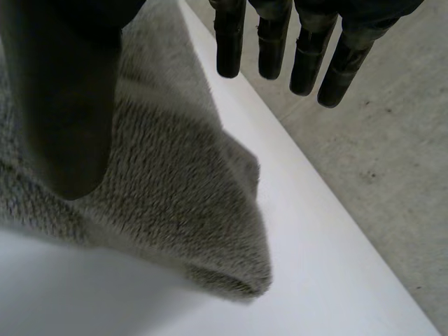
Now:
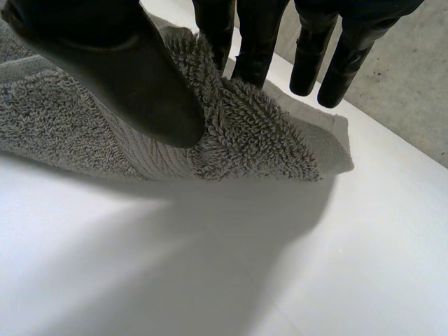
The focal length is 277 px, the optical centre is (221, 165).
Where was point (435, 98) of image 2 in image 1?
[425, 224]
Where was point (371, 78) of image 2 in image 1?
[363, 176]
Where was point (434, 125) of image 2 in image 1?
[417, 253]
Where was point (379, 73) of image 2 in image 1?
[373, 175]
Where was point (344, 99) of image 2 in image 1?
[327, 186]
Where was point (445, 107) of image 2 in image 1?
[433, 237]
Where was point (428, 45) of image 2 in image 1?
[431, 165]
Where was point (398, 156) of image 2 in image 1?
[372, 281]
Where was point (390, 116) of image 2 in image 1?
[373, 225]
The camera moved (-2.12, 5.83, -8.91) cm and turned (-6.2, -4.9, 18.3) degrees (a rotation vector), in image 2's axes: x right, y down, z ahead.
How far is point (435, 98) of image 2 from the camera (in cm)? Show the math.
Same point in image 1: (425, 224)
Lens distortion: small
Without the rotation = (425, 224) rotated by (6.2, 4.9, -18.3) degrees = (467, 122)
Parallax in x = 467 - 435 = 32 px
Pixels from centre = 467 - 221 = 246 px
Depth = (focal length · move right - pixels from centre · move ahead) / parallax = (277 · (-2.12) - 246 · (-8.91)) / 32 = (-587.24 - (-2191.86)) / 32 = 1604.62 / 32 = 50.1 cm
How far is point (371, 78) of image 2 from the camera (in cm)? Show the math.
Same point in image 1: (363, 176)
Lens distortion: small
Without the rotation = (363, 176) rotated by (6.2, 4.9, -18.3) degrees = (387, 94)
Parallax in x = 387 - 371 = 16 px
Pixels from centre = 387 - 221 = 166 px
Depth = (focal length · move right - pixels from centre · move ahead) / parallax = (277 · (-2.12) - 166 · (-8.91)) / 16 = (-587.24 - (-1479.06)) / 16 = 891.82 / 16 = 55.7 cm
